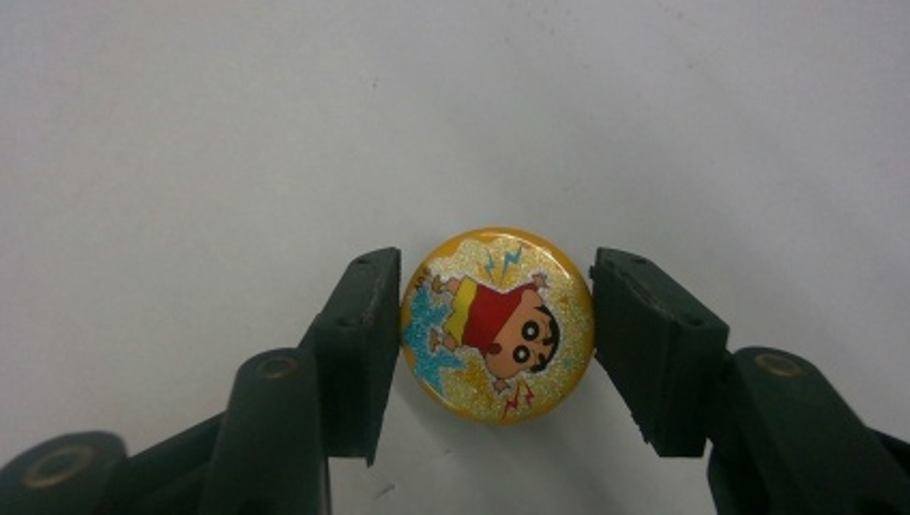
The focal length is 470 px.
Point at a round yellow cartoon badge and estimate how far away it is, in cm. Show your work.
Location: (496, 316)
Endpoints: (496, 228), (496, 421)
Size in the image = 421 - 228 = 193 px
Real size: about 3.7 cm
Distance = focal length * real size / size in the image = 470 * 3.7 / 193 = 9.0 cm
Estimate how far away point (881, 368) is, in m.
0.119
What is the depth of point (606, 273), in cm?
9.0
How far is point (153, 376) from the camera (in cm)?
12.8
